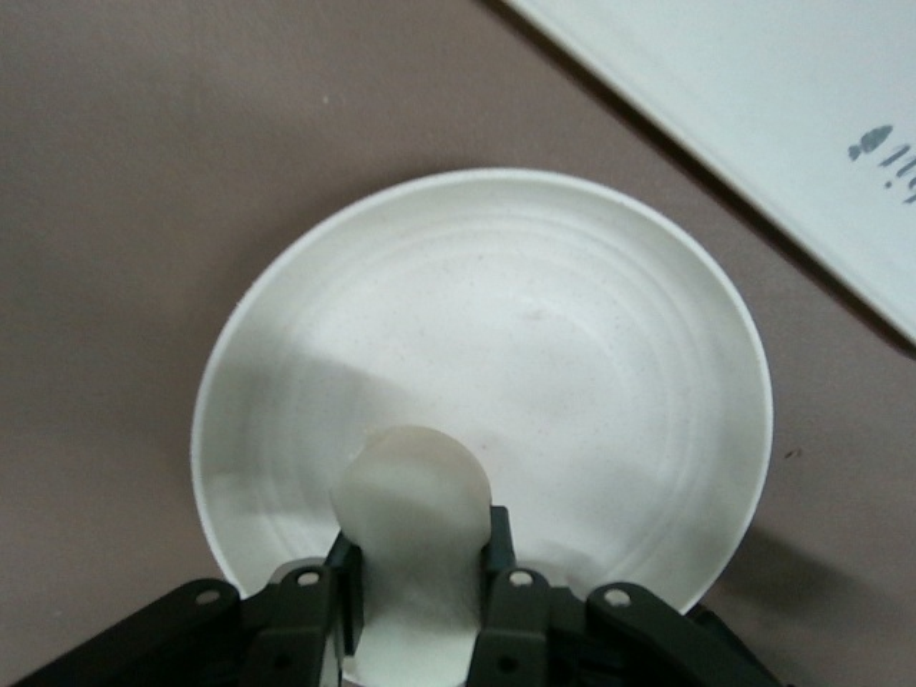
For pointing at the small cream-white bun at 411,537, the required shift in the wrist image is up.
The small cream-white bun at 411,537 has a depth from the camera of 13 centimeters.
